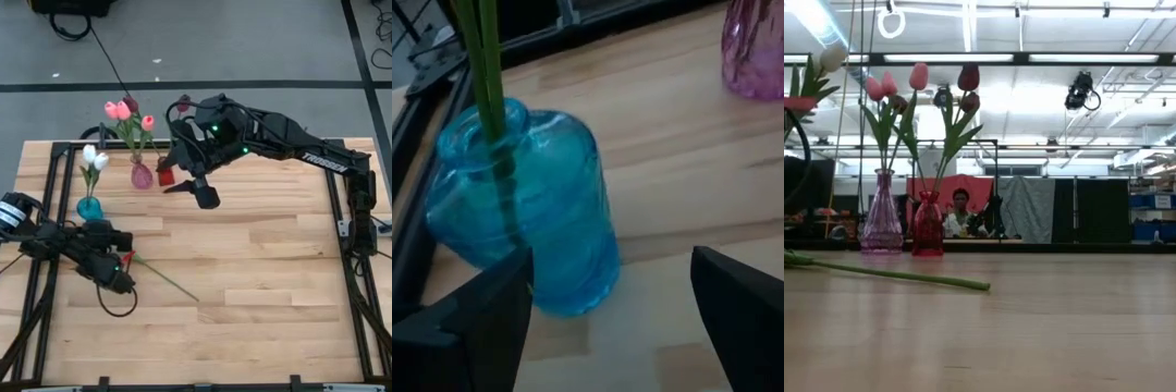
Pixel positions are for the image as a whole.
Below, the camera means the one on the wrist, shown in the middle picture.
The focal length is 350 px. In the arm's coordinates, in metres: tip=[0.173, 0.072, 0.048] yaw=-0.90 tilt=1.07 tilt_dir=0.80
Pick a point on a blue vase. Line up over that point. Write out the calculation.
Blue vase: at (524, 212)
Where the gripper would land: (638, 332)
Offset right in the picture ≈ -0.027 m
Offset up in the picture ≈ 0.015 m
Picture right, in the arm's axes = (cos(yaw), sin(yaw)) = (cos(-0.90), sin(-0.90)) = (0.622, -0.783)
Picture up, in the arm's axes = (-sin(yaw), cos(yaw)) = (0.783, 0.622)
Move = offset right × picture right + offset up × picture up = -0.027 × (0.622, -0.783) + 0.015 × (0.783, 0.622) = (-0.005, 0.030) m
Target = tip + move = (0.173, 0.072) + (-0.005, 0.030) = (0.168, 0.102) m
Distance to move = √((-0.005)² + 0.030²) = 0.030 m
Already lined up (within 0.02 m)? 0.030 ≥ 0.02, so no
